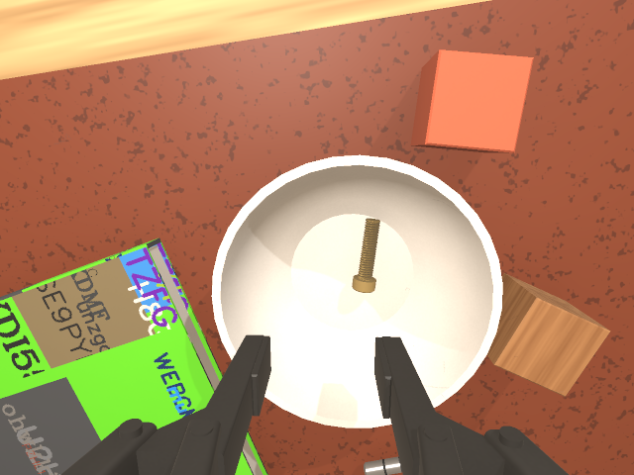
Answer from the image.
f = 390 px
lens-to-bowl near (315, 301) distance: 16.4 cm
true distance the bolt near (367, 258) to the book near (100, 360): 12.2 cm
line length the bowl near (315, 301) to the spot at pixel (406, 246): 4.4 cm
